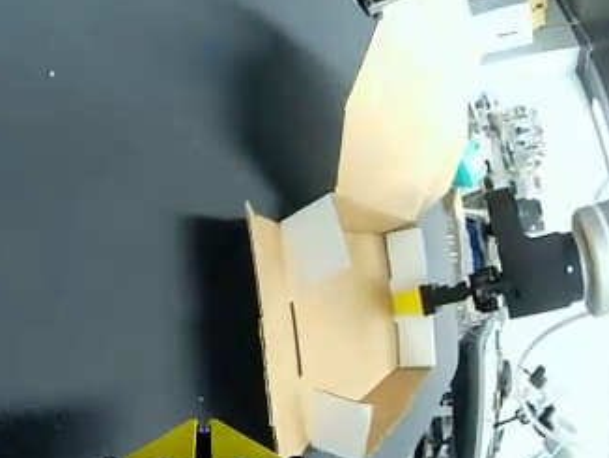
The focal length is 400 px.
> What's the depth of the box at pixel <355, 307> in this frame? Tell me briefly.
That's 30.3 cm.
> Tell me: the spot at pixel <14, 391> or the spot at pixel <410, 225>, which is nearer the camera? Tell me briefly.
It looks like the spot at pixel <14, 391> is nearer.
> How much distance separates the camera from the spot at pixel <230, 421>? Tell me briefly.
About 16.5 cm.
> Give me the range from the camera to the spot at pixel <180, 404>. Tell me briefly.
Estimated at 14.2 cm.
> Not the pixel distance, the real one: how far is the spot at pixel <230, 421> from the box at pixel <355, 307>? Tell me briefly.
Straight line: 15.9 cm.
